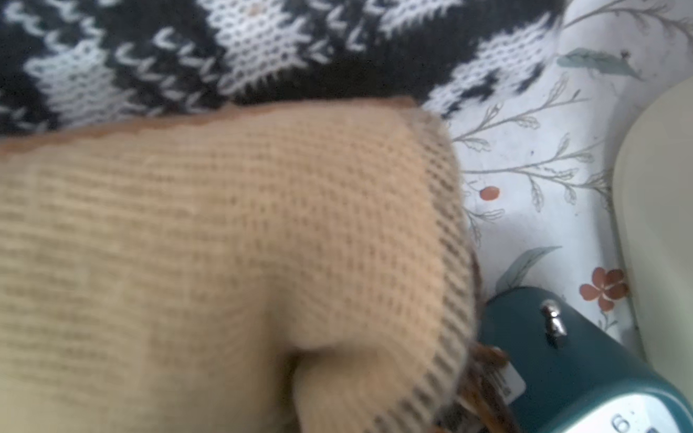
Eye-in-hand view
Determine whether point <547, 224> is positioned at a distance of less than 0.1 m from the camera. Nope
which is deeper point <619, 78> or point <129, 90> Point <619, 78>
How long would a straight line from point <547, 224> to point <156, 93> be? Roughly 0.146 m
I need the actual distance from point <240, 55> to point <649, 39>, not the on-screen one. Roughly 0.157 m
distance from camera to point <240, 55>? Roughly 0.081 m
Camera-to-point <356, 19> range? Roughly 0.080 m
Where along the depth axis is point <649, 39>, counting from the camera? Roughly 0.133 m
